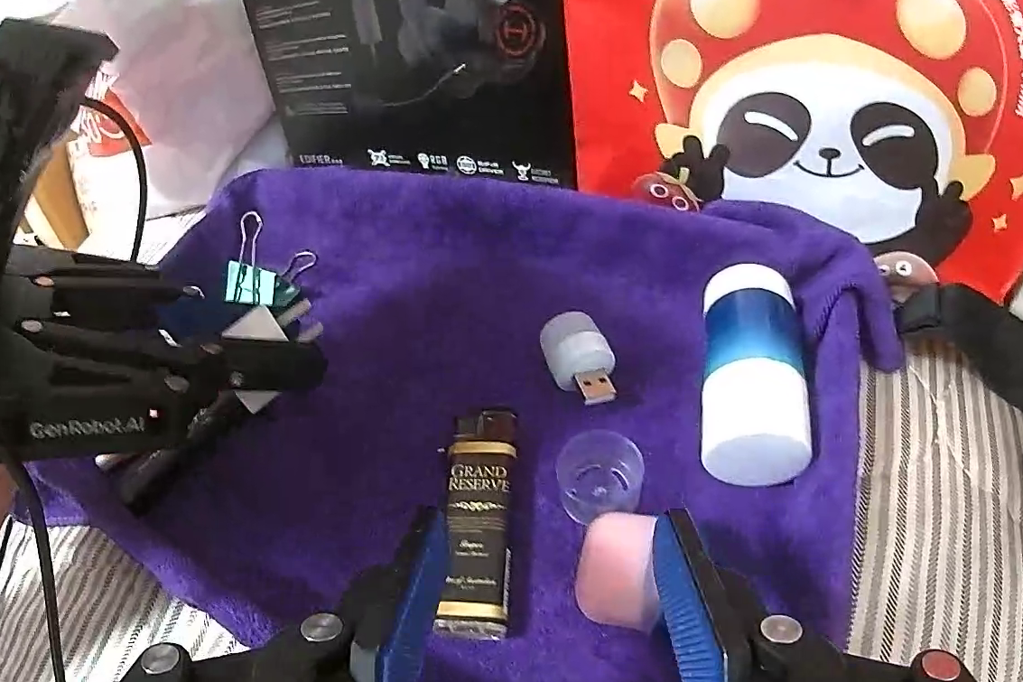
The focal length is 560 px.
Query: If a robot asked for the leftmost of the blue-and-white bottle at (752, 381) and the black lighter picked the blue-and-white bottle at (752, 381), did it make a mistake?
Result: yes
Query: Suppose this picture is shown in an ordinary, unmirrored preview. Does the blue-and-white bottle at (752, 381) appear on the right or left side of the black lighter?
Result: right
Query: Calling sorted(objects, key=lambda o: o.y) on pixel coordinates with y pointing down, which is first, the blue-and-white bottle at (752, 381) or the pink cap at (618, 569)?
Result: the blue-and-white bottle
